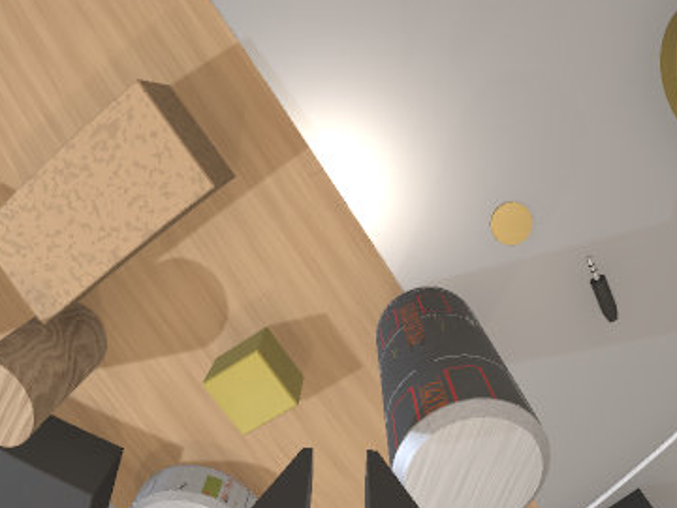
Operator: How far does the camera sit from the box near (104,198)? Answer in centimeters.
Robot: Around 24.1 cm
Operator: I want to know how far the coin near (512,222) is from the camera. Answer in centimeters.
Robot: Around 28.6 cm
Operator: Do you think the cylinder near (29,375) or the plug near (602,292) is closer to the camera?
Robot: The cylinder
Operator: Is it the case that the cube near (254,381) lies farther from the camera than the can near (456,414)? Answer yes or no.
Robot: Yes
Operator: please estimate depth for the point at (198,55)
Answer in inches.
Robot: Around 10.7 in
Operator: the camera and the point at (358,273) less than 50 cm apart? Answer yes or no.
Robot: Yes
